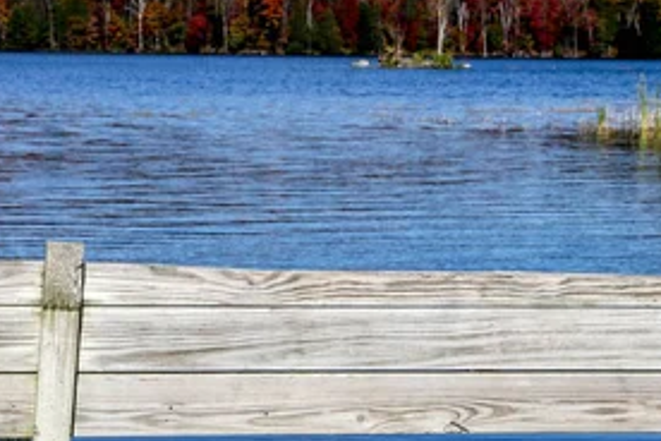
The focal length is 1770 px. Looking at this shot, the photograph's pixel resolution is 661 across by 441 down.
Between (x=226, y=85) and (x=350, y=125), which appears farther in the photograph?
(x=226, y=85)

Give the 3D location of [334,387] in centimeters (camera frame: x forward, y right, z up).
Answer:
(450, 1, -42)

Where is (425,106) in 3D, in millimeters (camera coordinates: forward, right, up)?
(48482, 2590, 3109)

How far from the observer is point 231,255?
17016 millimetres

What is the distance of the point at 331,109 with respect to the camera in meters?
46.4

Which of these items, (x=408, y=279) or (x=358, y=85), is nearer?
(x=408, y=279)

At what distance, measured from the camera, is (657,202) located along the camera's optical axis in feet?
74.2

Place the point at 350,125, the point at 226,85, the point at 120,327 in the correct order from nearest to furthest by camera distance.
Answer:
the point at 120,327
the point at 350,125
the point at 226,85

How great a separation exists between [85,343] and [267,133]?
31.8 m

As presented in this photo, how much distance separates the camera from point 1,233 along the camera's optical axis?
715 inches

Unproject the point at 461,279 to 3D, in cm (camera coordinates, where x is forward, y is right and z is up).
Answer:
(440, 33, -15)

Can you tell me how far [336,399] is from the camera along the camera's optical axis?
4.50 m

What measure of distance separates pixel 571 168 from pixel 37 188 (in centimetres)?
895

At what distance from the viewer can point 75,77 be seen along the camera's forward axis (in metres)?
68.6

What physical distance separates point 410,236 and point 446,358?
1452cm

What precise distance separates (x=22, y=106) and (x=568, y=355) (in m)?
42.3

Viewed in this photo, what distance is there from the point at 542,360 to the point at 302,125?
3440 cm

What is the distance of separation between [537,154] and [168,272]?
2703 centimetres

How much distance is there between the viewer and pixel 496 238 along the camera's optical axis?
19.1m

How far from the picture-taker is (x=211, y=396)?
4453 millimetres

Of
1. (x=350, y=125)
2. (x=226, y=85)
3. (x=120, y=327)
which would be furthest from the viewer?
(x=226, y=85)

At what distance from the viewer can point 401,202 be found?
2214cm

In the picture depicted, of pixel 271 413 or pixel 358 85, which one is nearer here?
pixel 271 413
